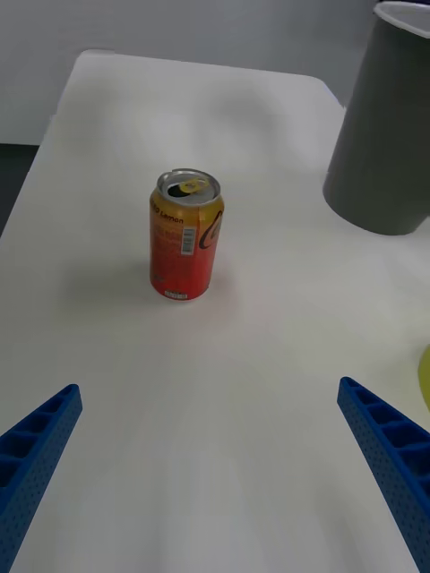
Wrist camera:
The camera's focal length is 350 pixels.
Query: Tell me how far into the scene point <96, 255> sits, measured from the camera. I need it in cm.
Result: 39.3
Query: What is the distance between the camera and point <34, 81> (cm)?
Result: 153.7
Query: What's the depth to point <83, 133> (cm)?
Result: 56.2
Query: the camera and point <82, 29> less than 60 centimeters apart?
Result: no
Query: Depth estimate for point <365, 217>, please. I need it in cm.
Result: 49.5
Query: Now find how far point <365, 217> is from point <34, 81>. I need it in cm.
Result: 165.8
